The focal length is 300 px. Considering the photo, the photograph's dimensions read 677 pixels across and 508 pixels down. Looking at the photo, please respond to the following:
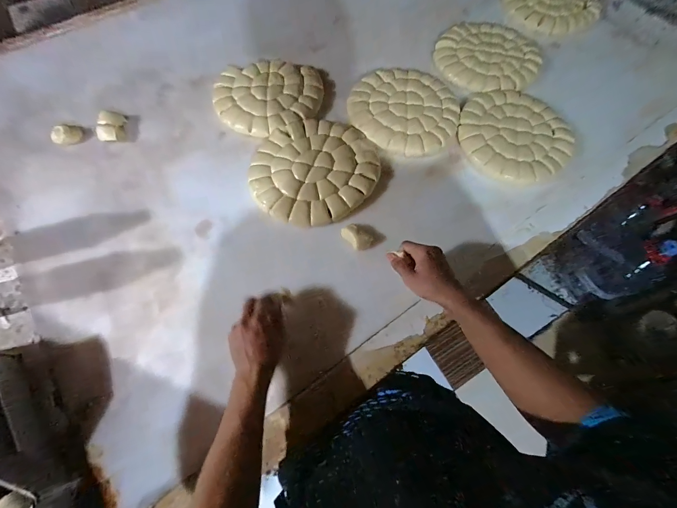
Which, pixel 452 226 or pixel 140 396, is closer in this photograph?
pixel 140 396

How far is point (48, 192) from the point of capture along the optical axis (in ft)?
2.05

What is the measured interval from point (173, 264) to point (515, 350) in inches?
23.22

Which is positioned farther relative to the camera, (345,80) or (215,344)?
(345,80)

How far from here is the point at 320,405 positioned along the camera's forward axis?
0.49m

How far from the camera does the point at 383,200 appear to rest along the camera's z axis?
25.68 inches

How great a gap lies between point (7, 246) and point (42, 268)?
0.11 m

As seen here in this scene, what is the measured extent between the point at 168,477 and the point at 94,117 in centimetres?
78.4

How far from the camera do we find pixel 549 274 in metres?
1.59

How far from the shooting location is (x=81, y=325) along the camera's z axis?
1.726ft

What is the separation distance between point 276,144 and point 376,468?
2.047 feet

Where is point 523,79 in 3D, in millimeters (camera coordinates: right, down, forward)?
(473, -447, 771)

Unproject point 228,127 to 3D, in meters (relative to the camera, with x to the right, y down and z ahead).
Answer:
(-0.253, -0.292, 0.694)

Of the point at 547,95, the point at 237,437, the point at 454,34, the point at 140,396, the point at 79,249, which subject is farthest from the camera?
the point at 547,95

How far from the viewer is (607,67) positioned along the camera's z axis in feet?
3.46

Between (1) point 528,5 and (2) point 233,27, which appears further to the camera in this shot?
(1) point 528,5

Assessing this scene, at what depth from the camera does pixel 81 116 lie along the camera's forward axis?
708 mm

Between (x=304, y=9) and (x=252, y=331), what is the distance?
31.07 inches

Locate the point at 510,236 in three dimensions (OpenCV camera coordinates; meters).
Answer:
(0.384, -0.038, 0.673)

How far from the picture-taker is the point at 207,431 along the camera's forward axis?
471 millimetres

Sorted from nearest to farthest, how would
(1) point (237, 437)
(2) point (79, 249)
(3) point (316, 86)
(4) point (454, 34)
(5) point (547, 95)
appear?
(1) point (237, 437)
(2) point (79, 249)
(3) point (316, 86)
(4) point (454, 34)
(5) point (547, 95)

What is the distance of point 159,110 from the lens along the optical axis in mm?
726

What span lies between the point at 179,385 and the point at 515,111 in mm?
920
